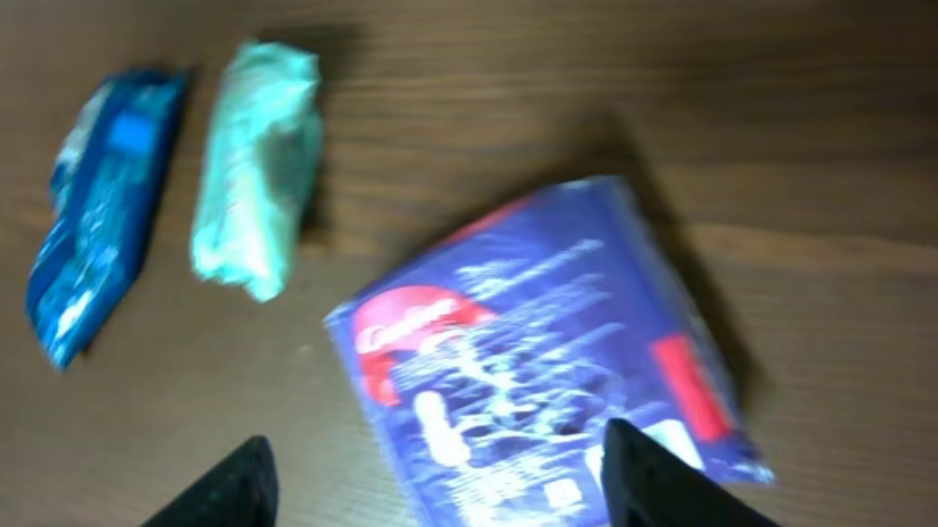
(1) To slide the teal packet located at <262, 153> toward the blue packet located at <118, 143>, which way should I push it, left or right, from the camera's view?
Solution: left
(2) If the aim is to nudge the teal packet located at <262, 153> so it ends up further from the blue packet located at <118, 143>, should the gripper contact the teal packet located at <262, 153> on its right or left side from the camera's perspective?
Solution: left
